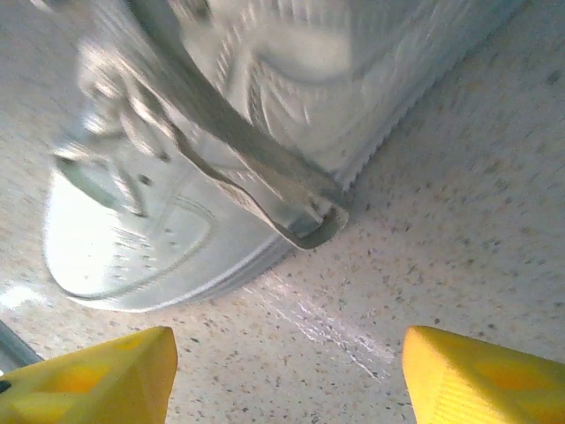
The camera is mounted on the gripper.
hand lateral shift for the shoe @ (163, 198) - 4 cm left
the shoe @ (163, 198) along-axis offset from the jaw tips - 4 cm
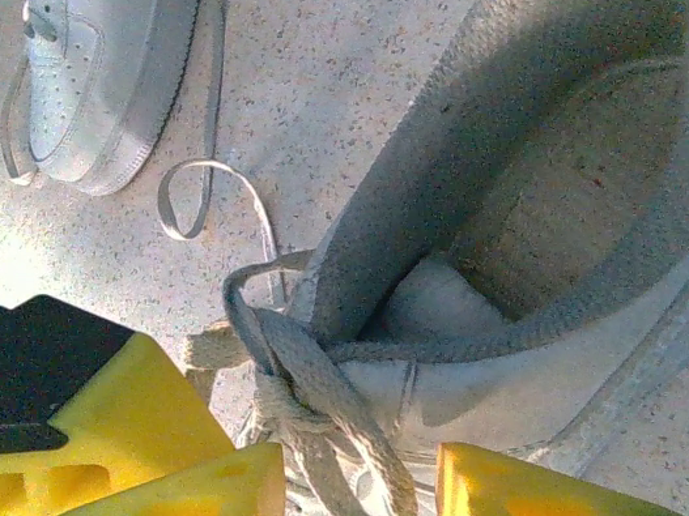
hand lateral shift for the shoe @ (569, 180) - 6 cm right
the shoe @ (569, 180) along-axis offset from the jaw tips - 8 cm
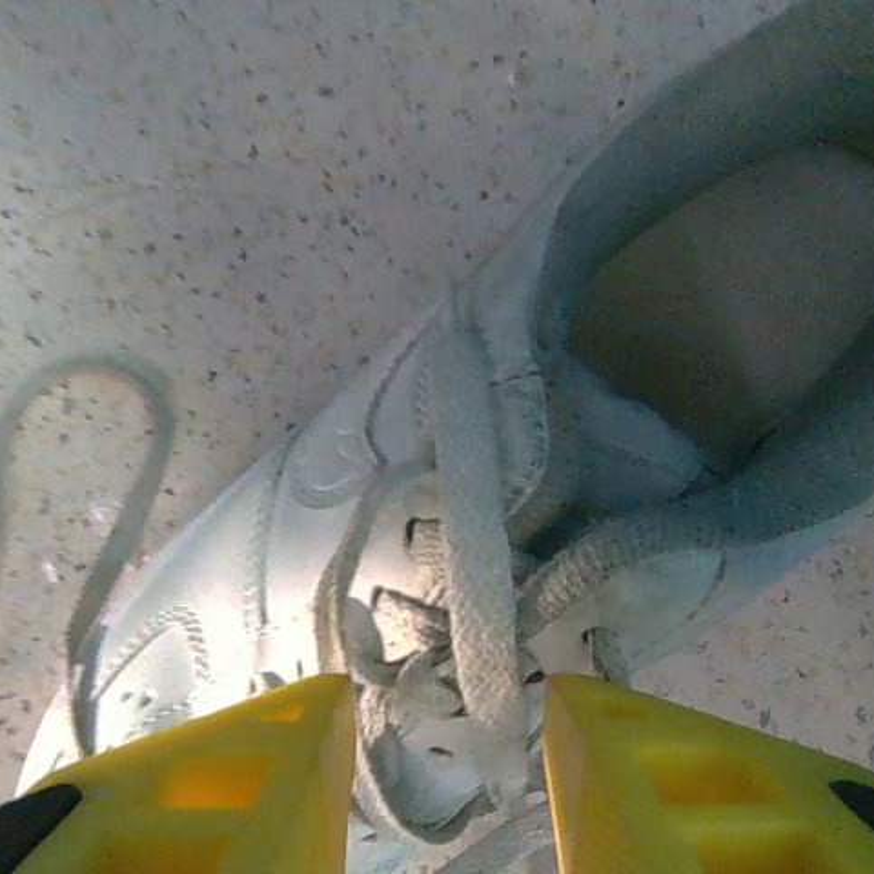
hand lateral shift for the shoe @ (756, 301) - 9 cm right
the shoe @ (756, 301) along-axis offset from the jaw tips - 13 cm
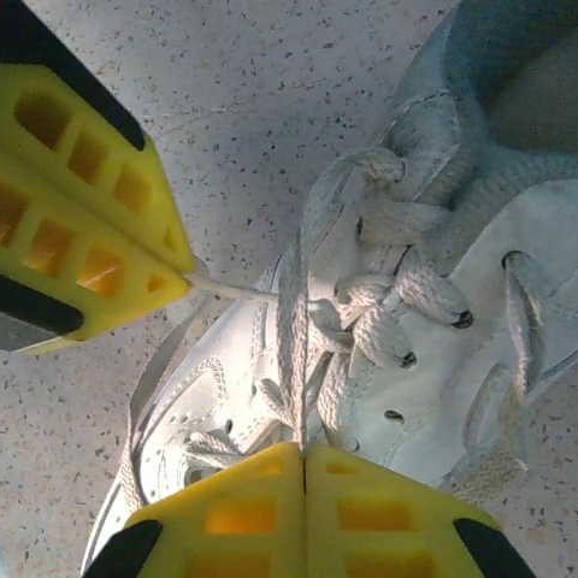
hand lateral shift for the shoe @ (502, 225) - 3 cm right
